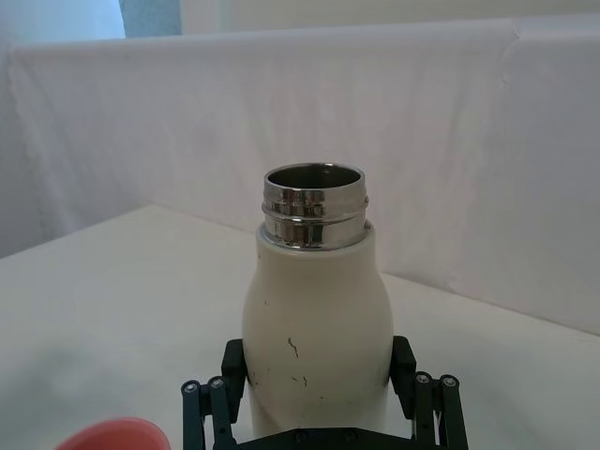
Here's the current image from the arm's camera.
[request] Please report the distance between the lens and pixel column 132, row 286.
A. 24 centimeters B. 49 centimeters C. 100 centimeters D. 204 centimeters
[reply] B
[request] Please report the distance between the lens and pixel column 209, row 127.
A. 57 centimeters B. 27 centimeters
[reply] A
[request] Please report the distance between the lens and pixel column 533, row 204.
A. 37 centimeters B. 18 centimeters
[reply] A
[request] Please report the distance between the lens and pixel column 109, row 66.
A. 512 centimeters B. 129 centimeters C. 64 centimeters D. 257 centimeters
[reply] C
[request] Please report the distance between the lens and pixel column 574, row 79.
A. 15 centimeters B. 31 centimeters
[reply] B
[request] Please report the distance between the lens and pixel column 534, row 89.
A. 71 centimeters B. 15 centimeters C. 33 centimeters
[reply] C
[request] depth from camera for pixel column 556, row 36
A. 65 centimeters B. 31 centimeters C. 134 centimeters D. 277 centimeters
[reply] B
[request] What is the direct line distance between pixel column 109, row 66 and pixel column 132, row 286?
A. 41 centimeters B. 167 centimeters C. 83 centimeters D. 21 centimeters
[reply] A
